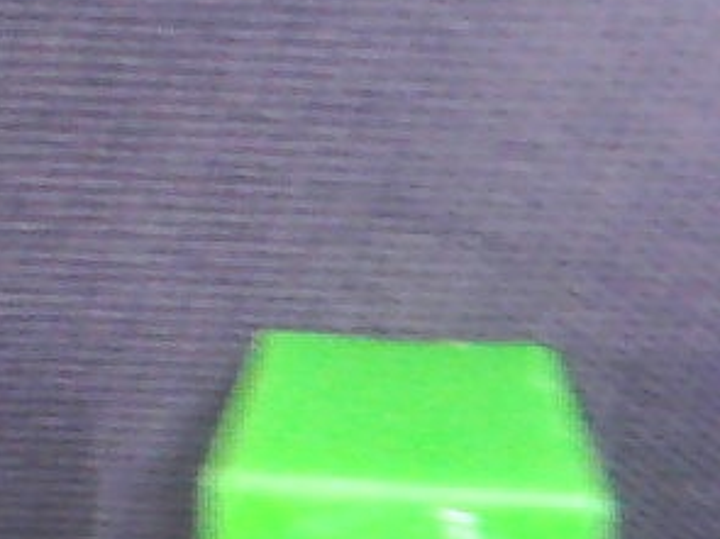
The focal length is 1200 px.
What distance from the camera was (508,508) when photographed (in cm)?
8.9

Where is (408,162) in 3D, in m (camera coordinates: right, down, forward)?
(0.005, -0.010, 0.112)

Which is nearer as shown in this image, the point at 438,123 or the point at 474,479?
the point at 474,479

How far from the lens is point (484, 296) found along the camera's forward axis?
12.0cm

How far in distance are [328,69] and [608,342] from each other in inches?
1.56

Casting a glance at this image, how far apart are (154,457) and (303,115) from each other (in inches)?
1.51

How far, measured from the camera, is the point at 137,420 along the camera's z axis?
0.12m

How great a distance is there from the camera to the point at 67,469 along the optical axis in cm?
12.0

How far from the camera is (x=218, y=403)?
12.1 centimetres

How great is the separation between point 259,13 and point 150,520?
0.05m

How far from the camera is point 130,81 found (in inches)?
4.31

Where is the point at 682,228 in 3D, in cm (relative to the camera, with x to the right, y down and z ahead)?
(3.1, -0.4, 11.7)

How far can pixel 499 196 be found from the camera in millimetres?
114

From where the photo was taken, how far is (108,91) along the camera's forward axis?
0.11m

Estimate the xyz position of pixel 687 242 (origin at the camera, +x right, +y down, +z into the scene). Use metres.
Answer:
(0.032, -0.003, 0.117)

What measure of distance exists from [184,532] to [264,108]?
4.7 centimetres

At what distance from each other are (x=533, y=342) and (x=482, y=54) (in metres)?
0.03

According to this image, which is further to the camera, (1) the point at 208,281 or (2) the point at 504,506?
(1) the point at 208,281

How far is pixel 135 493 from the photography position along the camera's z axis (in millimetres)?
123

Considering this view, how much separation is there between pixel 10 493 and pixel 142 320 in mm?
24

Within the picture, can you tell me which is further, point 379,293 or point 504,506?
point 379,293
